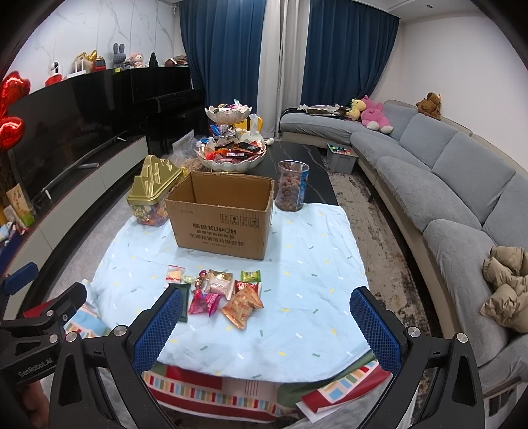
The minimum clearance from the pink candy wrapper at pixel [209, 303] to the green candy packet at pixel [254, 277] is 6.7 centimetres.
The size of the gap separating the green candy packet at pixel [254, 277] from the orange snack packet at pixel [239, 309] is 3.7 centimetres.
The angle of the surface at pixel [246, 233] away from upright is 0°.
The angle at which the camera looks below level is 37°.
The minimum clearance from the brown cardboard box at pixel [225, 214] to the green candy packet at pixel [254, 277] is 3.4 centimetres.
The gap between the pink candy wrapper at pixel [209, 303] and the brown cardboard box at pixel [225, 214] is 11.3 centimetres.
